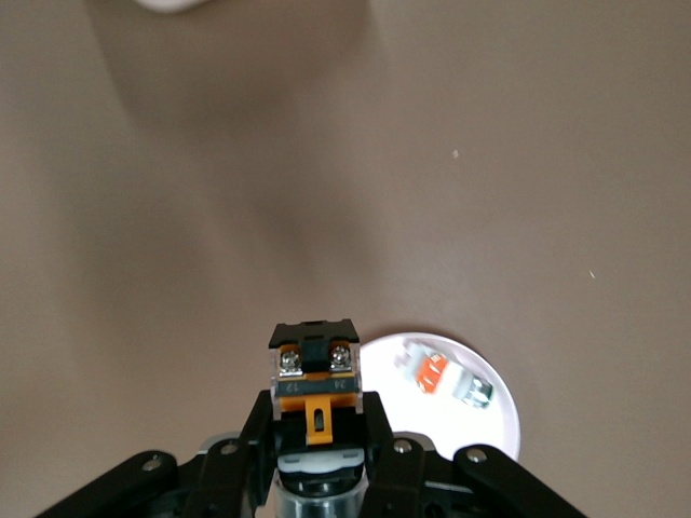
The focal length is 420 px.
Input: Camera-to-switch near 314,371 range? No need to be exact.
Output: Approx. 13 cm.
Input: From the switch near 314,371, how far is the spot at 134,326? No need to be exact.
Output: Approx. 35 cm.
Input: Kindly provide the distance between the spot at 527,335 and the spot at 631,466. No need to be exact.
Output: Approx. 16 cm.
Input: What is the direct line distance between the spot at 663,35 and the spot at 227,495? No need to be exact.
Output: Approx. 49 cm.
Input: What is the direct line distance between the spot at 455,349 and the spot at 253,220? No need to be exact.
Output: Approx. 22 cm.
